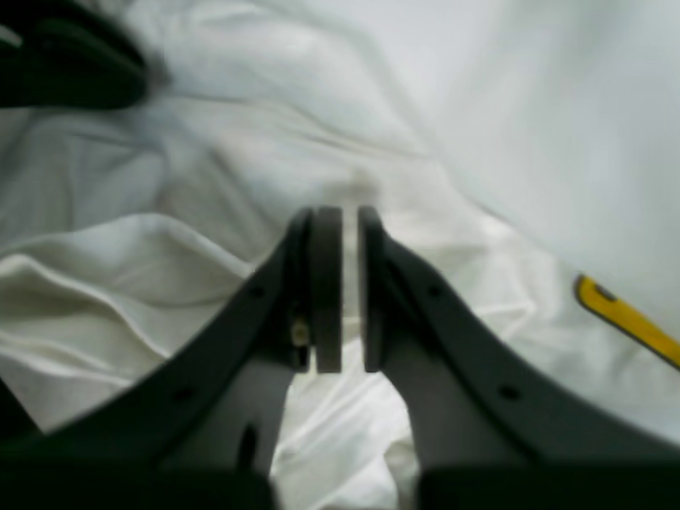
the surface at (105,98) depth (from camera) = 18.9 centimetres
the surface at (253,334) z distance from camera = 7.3 centimetres
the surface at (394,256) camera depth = 9.8 centimetres
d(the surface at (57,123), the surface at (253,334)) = 22.5 centimetres
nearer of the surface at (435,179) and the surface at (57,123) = the surface at (435,179)
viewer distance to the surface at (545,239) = 18.0 centimetres
